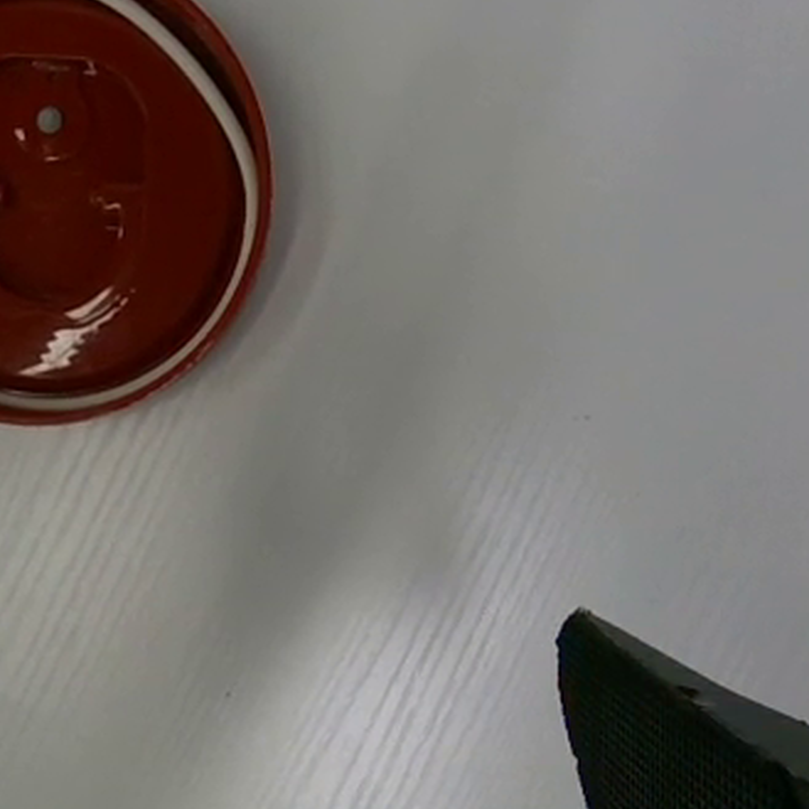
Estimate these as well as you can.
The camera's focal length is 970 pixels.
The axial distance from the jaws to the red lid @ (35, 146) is 14.3 centimetres.
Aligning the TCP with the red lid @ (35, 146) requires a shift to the left.
